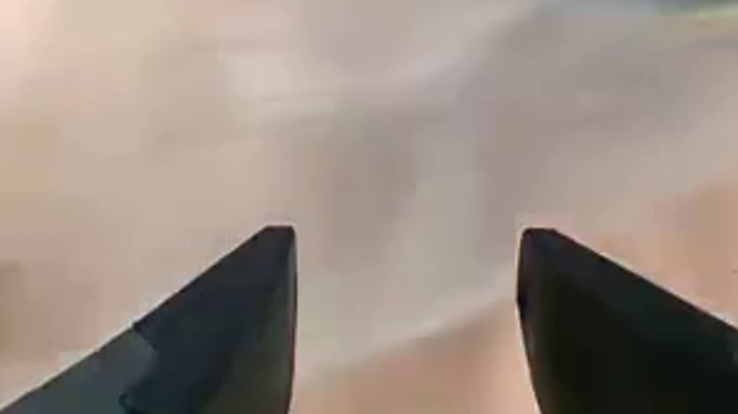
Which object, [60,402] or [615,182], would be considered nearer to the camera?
[60,402]

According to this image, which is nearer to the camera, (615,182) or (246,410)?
(246,410)

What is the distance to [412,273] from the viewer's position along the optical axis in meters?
0.249

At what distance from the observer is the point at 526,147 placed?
0.838 feet

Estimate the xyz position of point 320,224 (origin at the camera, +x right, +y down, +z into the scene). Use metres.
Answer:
(-0.016, 0.005, 0.259)

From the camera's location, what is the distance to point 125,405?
0.062 m

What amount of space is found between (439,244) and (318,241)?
3.8cm

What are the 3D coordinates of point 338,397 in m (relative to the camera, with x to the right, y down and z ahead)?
(-0.009, 0.055, 0.240)

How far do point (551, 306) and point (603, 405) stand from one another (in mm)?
14

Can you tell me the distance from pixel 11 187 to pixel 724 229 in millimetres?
247

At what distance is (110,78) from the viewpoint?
0.981 ft

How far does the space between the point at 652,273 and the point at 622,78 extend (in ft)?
0.210

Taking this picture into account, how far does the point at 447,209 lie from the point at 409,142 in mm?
26

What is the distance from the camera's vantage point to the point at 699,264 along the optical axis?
0.775ft

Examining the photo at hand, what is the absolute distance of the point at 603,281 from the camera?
0.089 meters

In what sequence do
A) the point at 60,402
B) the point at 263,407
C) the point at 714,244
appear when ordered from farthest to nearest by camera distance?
1. the point at 714,244
2. the point at 263,407
3. the point at 60,402

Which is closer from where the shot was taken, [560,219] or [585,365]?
[585,365]

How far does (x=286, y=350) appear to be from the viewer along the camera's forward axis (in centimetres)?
9.4

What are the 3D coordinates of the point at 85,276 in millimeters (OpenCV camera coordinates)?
(-100, 24, 283)

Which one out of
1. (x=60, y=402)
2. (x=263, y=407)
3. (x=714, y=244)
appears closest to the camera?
(x=60, y=402)

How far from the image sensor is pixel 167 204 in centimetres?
28.3

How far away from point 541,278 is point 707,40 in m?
0.194

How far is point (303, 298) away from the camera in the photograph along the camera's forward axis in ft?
0.825
